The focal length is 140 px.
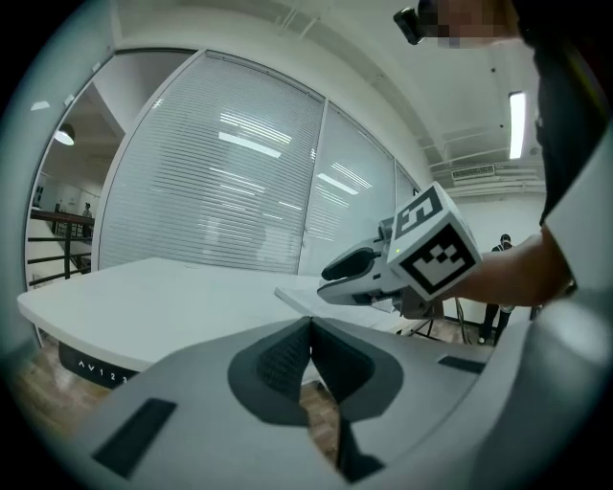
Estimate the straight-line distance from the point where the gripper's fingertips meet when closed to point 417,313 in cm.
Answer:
12.1

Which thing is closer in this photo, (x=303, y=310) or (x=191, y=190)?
(x=303, y=310)

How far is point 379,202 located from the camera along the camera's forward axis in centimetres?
129.2

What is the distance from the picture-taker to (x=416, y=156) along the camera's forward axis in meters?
1.931

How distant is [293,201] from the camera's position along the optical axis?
0.837 m

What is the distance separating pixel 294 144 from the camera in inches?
32.65

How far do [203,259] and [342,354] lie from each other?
28.94 inches

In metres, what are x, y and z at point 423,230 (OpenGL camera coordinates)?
(0.090, 0.012, -0.094)

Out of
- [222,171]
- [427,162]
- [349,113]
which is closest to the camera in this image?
[222,171]

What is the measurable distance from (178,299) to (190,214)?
1.689ft

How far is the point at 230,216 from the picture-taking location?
2.180 feet

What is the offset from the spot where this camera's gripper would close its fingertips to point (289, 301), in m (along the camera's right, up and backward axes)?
(-0.052, -0.091, -0.245)

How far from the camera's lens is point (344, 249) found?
104.7 centimetres

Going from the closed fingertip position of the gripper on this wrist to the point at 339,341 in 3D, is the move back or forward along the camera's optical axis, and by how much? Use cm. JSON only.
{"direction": "back", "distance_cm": 3.5}

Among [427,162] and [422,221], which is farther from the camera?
[427,162]

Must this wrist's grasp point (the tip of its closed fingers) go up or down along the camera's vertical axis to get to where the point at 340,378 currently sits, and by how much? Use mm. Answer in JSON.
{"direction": "down", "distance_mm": 28}

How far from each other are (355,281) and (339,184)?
1.000 m

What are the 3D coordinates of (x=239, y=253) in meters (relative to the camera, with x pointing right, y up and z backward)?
(-0.339, -0.037, -0.692)

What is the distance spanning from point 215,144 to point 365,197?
3.795 ft

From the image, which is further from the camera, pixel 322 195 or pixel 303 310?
pixel 322 195

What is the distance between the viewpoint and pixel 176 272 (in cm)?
36.8

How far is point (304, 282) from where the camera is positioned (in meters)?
0.645

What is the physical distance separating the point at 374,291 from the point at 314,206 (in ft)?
2.684

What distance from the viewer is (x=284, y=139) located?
0.795 m

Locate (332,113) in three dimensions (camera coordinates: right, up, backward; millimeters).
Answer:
(225, 1162, -992)

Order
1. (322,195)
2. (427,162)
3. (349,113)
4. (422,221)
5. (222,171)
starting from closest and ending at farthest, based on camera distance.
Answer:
1. (422,221)
2. (222,171)
3. (322,195)
4. (349,113)
5. (427,162)

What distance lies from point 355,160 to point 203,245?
1289mm
